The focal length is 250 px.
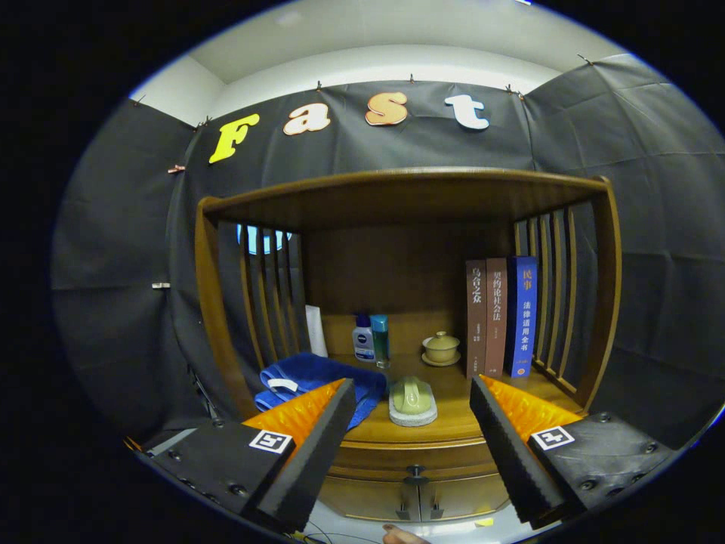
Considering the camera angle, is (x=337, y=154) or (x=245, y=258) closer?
(x=245, y=258)

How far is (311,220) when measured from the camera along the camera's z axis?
45.0 cm

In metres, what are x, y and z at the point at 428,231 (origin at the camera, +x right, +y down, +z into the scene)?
(0.155, -0.112, 0.568)

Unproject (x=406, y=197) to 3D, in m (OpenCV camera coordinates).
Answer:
(0.056, -0.116, 0.318)

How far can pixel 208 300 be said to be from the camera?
29.6 centimetres

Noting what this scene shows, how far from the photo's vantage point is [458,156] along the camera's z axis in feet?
2.88

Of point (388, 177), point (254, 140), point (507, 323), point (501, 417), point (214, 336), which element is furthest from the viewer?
point (254, 140)

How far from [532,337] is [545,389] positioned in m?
0.12

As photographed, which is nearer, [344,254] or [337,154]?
[344,254]

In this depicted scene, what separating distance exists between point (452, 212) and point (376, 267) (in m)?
0.24

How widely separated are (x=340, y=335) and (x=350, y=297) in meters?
0.12

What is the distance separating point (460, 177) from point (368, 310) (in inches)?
17.71

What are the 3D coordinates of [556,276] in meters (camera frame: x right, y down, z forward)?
(0.331, 0.006, 0.329)

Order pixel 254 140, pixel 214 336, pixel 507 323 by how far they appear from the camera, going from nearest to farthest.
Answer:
1. pixel 214 336
2. pixel 507 323
3. pixel 254 140

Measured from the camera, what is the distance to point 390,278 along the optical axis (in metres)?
0.59

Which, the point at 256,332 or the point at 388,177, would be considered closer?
the point at 388,177

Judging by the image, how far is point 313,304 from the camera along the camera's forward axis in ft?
2.08

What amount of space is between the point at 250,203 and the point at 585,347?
3.633 feet

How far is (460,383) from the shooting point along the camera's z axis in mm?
397

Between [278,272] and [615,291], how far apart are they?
22.37 inches

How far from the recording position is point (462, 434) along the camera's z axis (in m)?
0.25

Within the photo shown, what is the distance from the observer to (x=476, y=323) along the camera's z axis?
1.300ft

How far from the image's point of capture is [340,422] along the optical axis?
4.02 inches
